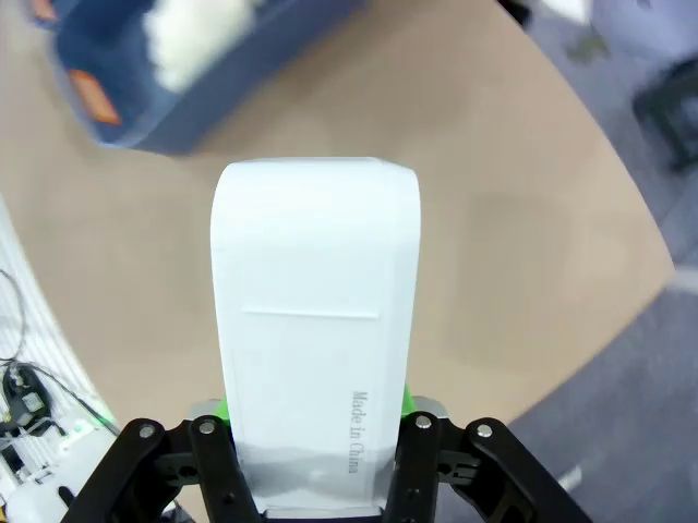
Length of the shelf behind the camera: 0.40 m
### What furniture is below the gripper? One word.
Table

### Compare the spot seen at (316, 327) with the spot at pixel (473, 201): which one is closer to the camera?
The spot seen at (316, 327)

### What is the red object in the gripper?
It's white, not red.

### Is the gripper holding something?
Yes, the gripper is holding an object.

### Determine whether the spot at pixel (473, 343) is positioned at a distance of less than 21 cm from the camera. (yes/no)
No

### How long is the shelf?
0.40 m

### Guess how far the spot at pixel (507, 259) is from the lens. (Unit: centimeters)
27.5 cm

